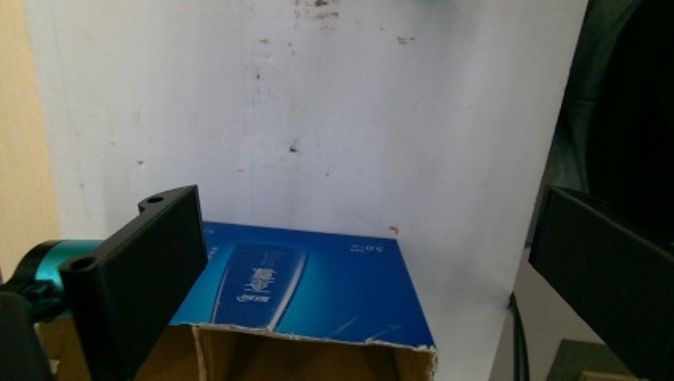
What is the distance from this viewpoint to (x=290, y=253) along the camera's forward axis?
31.6 cm

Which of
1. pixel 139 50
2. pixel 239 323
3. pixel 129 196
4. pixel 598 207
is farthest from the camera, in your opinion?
pixel 129 196

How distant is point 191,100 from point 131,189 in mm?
115

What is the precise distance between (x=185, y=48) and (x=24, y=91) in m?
0.162

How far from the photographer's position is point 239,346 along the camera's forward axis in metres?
0.320

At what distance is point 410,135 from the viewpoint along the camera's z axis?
34.1 cm

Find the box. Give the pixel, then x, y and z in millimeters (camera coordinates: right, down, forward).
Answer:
(310, 292), at (-20, 77, 259)

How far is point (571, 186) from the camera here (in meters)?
0.437

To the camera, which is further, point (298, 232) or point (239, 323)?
point (298, 232)

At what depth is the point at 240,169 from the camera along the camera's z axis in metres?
0.349

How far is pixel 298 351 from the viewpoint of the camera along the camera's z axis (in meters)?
0.329

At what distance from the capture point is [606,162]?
1.364 ft

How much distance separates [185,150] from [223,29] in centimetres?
12.1

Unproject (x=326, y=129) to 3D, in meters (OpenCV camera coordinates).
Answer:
(-0.010, -0.060, 0.338)

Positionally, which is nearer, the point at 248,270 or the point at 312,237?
the point at 248,270

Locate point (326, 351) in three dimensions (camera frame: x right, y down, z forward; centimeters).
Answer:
(-1.0, 15.7, 33.5)

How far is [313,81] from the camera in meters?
0.325

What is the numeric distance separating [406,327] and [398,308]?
0.78 inches
